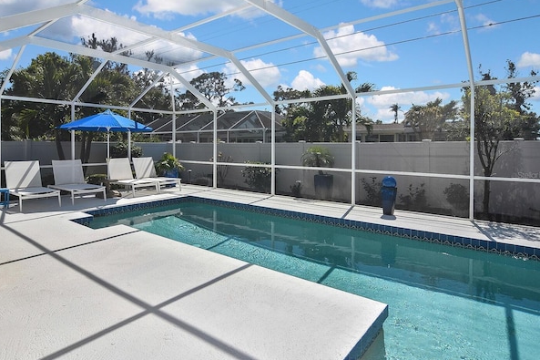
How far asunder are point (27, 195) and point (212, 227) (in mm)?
4038

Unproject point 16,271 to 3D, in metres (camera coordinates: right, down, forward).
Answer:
(-2.84, 1.02, 4.11)

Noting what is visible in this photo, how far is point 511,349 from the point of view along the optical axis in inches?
127

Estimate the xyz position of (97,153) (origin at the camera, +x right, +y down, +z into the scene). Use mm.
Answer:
(-5503, -846, 11724)

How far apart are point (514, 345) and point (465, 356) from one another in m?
0.57

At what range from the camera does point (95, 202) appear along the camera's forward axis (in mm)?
8868

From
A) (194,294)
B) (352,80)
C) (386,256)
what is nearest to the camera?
(194,294)

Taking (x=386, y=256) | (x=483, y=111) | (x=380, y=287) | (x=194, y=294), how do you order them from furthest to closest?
1. (x=483, y=111)
2. (x=386, y=256)
3. (x=380, y=287)
4. (x=194, y=294)

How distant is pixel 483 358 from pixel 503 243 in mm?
3286

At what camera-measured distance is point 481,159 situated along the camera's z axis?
7.36 meters

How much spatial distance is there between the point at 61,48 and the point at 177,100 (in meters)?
19.9

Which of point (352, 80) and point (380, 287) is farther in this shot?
point (352, 80)

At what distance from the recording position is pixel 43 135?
34.2 feet

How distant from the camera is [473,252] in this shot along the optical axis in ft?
19.3

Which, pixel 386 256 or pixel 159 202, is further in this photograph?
pixel 159 202

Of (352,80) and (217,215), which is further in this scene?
(352,80)

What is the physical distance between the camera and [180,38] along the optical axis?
7.96 metres

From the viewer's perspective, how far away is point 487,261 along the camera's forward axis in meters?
5.57

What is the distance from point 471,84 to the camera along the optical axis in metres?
7.11

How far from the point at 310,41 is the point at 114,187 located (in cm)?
762

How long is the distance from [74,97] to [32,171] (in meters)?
2.57

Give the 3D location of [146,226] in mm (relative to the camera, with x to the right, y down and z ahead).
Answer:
(-2515, 941, 7483)

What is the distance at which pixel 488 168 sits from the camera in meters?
7.29
